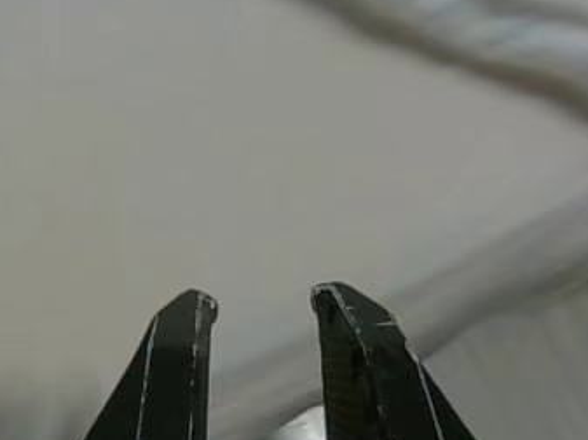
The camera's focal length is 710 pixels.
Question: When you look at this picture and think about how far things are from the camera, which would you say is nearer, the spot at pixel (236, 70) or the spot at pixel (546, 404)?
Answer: the spot at pixel (236, 70)

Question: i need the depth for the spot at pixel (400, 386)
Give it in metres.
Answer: 0.082 m

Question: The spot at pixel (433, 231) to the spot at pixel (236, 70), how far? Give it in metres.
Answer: 0.125 m

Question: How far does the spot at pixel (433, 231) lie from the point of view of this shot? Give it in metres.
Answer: 0.353 m

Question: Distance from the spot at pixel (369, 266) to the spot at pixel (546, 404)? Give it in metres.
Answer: 0.603 m

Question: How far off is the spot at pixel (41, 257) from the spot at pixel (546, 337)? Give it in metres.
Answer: 0.705 m

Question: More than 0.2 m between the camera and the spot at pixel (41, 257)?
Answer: yes

